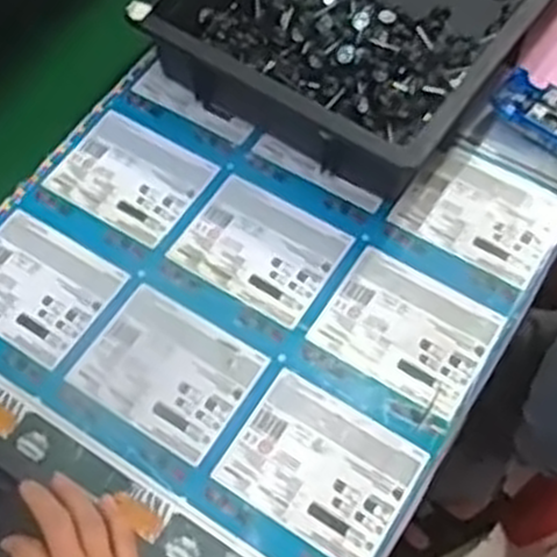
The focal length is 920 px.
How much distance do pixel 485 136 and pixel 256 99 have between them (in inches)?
8.72

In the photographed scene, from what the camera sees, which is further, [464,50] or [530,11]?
[464,50]

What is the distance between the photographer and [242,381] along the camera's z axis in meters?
0.76

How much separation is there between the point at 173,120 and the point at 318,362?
292mm

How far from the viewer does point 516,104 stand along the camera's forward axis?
879mm

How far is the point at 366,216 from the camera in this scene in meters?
0.84

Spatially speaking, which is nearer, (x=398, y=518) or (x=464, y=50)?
(x=398, y=518)

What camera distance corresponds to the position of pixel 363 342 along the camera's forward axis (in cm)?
77.8

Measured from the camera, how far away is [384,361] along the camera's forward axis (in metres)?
0.77

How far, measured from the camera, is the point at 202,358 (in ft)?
2.50

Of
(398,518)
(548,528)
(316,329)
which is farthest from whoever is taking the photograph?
(548,528)

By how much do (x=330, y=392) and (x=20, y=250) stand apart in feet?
0.99

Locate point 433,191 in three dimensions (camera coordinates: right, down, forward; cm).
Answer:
(14.3, -8.1, 85.9)

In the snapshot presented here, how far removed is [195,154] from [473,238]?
270 mm

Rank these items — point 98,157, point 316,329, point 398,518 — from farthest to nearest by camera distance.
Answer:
point 98,157
point 316,329
point 398,518

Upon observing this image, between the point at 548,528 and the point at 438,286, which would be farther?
the point at 548,528

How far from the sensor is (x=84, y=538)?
1.888 feet

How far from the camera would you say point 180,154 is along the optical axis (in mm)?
873

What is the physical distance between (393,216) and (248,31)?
25.3 centimetres

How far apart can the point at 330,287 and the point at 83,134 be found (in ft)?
0.95

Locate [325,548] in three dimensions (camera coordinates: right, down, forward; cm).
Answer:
(3.4, 19.8, 69.6)

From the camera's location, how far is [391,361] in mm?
772

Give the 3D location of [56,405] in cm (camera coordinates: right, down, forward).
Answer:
(-18.0, 10.3, 74.2)
